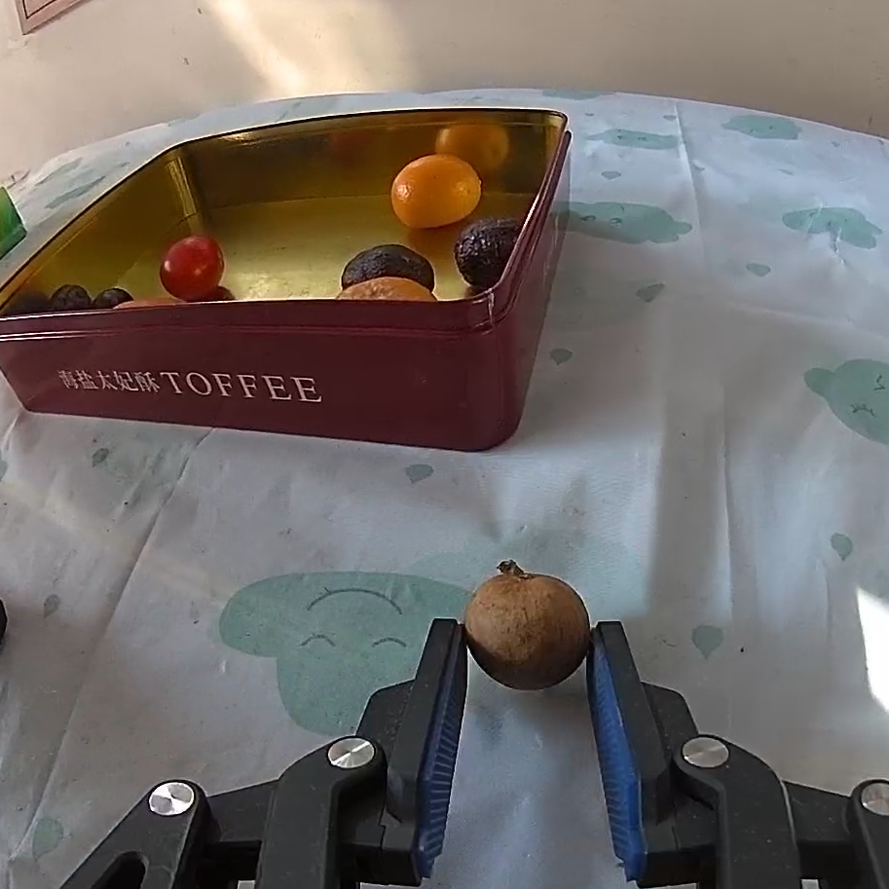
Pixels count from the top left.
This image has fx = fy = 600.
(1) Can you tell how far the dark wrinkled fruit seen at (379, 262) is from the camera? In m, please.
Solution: I'd say 0.19 meters.
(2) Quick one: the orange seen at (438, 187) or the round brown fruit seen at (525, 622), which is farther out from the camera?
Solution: That would be the orange.
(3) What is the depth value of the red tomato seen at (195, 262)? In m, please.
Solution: Its depth is about 0.22 meters.
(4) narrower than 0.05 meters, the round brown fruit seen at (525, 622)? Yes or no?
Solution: Yes
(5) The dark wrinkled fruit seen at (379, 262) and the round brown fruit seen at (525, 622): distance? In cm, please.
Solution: Approximately 14 centimeters.
